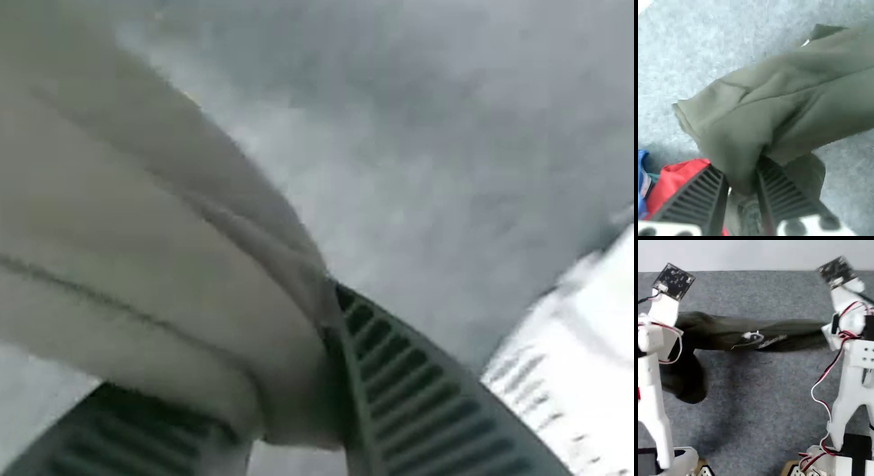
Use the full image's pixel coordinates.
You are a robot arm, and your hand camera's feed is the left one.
Camera distance of the spot at <506, 90>? Answer in millimeters. Tell me briefly.
Roughly 310 mm from the viewpoint.
So is the spot at <469, 85> further from the camera than 540 mm, would you say? (yes/no)
no
The spot at <90, 447> and the spot at <263, 102>: how much farther off is the second one? Answer in millimeters. Tell me briefly.
Roughly 194 mm farther from the camera.
